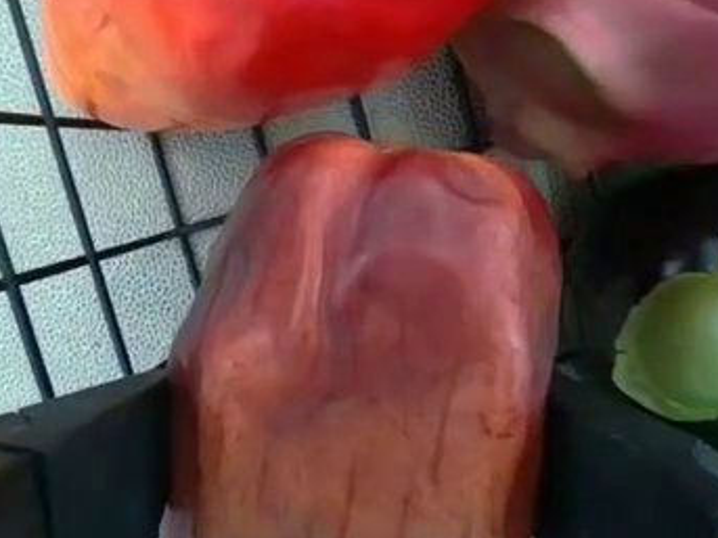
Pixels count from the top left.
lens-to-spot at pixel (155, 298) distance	0.166 meters
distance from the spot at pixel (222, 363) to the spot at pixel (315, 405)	0.013 meters
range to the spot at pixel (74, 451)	0.060 meters
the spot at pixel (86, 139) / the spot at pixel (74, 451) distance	0.119 meters
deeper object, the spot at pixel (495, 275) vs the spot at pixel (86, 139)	The spot at pixel (86, 139)
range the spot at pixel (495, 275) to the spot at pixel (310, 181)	0.026 meters
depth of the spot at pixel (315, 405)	0.083 meters
